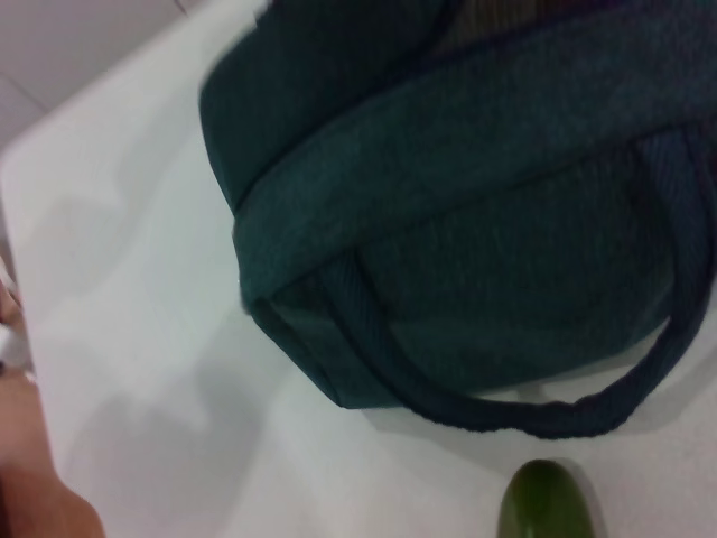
Question: depth of the surface at (99,453)
Answer: about 47.0cm

Question: Tell me how far into the scene the surface at (300,402) sits, measured from the camera.
Answer: about 43.3cm

Question: How far would I have to move to get from the surface at (99,453) to the surface at (391,455) in a straight line?
Answer: about 21.3cm

Question: Compute the depth of the surface at (538,461) in camera coordinates.
Answer: about 33.0cm

Question: From this vantage point, how far off is the surface at (90,370)?
Answer: about 51.4cm

Question: Quick check: how far is the surface at (296,445) from the surface at (148,223)?
Answer: about 26.0cm

Question: The surface at (296,445) is how far from the camera?
Answer: about 41.8cm

